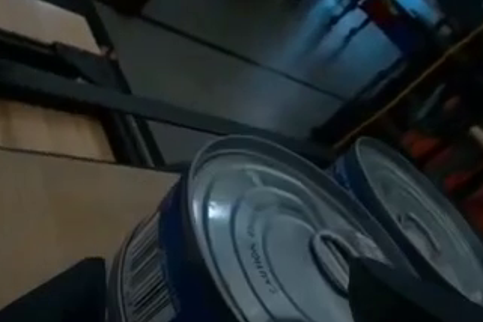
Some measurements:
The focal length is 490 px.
**Please estimate how far the blue-labelled tin at <423, 221> lies ahead of the gripper tips along its pointing axis. (in mm) Tell me briefly.**
About 72mm along the axis.

**Find the left/right offset of the blue-labelled tin at <423, 221> relative to the tips of the gripper. (in mm) Tell me briefly.**
Something like 79mm right.

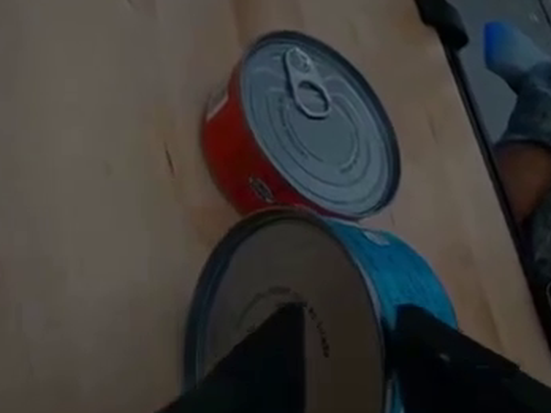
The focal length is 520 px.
**Please estimate how far the blue-sided tin at <317, 261> lies ahead of the gripper tips along its pointing axis. (in mm) Tell me briefly.**
About 12mm along the axis.

**Find the left/right offset of the blue-sided tin at <317, 261> relative to the tips of the gripper. (in mm) Tell me briefly.**
Something like 8mm left.

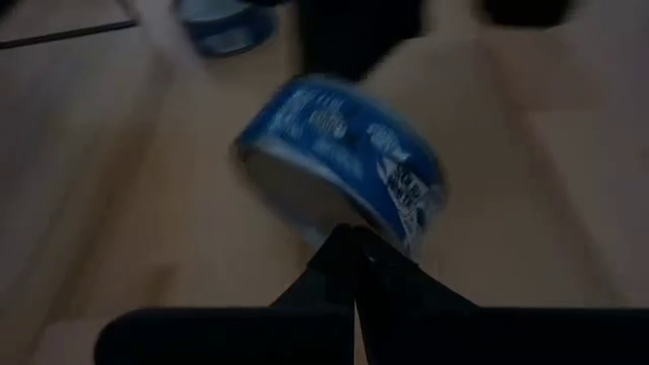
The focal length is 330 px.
**Find the left/right offset of the blue-labelled tin at <341, 165> relative to the tips of the gripper. (in mm) Tell me briefly.**
Something like 6mm left.

